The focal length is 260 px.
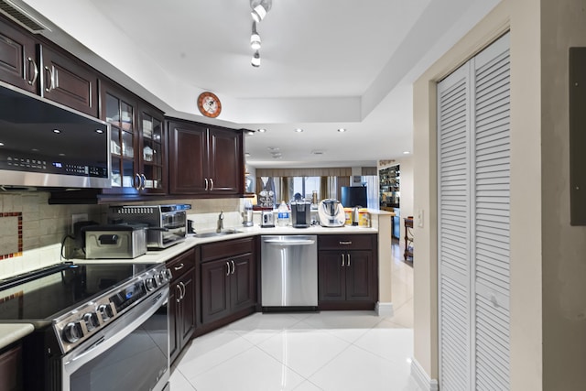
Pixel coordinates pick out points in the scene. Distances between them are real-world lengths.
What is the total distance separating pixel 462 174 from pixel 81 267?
231cm

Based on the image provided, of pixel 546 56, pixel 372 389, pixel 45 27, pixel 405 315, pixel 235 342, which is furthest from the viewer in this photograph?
pixel 405 315

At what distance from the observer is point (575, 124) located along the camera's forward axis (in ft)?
2.79

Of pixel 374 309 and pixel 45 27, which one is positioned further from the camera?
pixel 374 309

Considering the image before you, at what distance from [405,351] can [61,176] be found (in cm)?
264

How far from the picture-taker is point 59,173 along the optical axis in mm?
1254

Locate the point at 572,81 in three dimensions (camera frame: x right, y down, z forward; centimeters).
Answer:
(92, -38, 85)

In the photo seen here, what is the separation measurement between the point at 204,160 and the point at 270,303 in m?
1.71

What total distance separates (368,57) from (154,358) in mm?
2482

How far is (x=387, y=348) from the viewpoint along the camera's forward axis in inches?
87.0

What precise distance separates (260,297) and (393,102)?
2355 millimetres

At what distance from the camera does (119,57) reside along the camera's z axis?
1.64m

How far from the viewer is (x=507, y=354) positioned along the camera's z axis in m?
1.10

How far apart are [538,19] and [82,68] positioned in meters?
2.16

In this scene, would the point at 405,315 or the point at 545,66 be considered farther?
the point at 405,315

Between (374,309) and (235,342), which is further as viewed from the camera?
(374,309)

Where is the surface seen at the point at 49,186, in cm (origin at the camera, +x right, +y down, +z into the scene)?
(-111, -4, 118)

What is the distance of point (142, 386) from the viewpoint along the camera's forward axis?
55.7 inches

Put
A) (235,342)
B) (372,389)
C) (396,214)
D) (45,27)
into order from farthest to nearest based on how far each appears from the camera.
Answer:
(396,214) > (235,342) > (372,389) > (45,27)

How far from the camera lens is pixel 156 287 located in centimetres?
157

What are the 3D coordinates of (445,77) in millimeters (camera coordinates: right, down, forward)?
(906, -702, 1546)

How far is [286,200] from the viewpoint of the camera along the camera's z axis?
9000 mm

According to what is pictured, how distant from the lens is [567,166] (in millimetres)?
865
